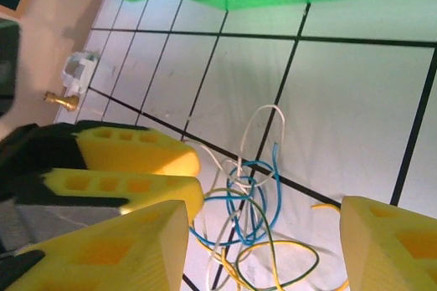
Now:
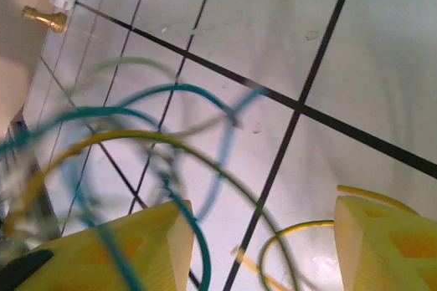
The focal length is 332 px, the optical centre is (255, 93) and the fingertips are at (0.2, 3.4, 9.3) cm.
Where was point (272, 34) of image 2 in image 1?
[240, 122]
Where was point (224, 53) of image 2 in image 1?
[210, 132]
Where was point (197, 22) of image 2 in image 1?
[191, 112]
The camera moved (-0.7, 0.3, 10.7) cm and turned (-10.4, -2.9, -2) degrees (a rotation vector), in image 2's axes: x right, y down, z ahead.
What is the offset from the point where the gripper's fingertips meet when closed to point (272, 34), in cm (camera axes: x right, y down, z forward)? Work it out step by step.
Match in image 1: (240, 122)
Lens distortion: small
Corrected for the turn = (240, 122) rotated by (10.4, 2.9, 2) degrees = (257, 61)
Shift in y = 61 - 34 = 27 px
Pixels from centre = 61 - 93 = -32 px
Depth = (focal length * move down - pixels from centre * move ahead) / shift = (332 * 0.3 - (-32) * 10.7) / 27 = (99.6 - (-342.4)) / 27 = 442 / 27 = 16.4 cm
Right of the camera = (x - centre x) * depth / focal length = (272 - 255) * 16.4 / 332 = 0.8 cm
Down from the camera = (y - centre y) * depth / focal length = (34 - 93) * 16.4 / 332 = -2.9 cm
Offset = (right, down, depth) - fingertips = (0.8, -2.9, 16.4) - (0.2, 3.4, 9.3) = (0.6, -6.3, 7.1) cm
Between the fingers? no
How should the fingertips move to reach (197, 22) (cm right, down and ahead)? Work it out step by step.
Match in image 1: (191, 112)
Lens distortion: small
Corrected for the turn = (191, 112) rotated by (10.4, 2.9, 2) degrees = (208, 50)
Shift in y = 50 - 22 = 28 px
Pixels from centre = 50 - 93 = -43 px
Depth = (focal length * move down - pixels from centre * move ahead) / shift = (332 * 0.3 - (-43) * 10.7) / 28 = (99.6 - (-460.1)) / 28 = 559.7 / 28 = 20.0 cm
Right of the camera = (x - centre x) * depth / focal length = (197 - 255) * 20.0 / 332 = -3.5 cm
Down from the camera = (y - centre y) * depth / focal length = (22 - 93) * 20.0 / 332 = -4.3 cm
Offset = (right, down, depth) - fingertips = (-3.5, -4.3, 20.0) - (0.2, 3.4, 9.3) = (-3.7, -7.7, 10.7) cm
Between the fingers? no
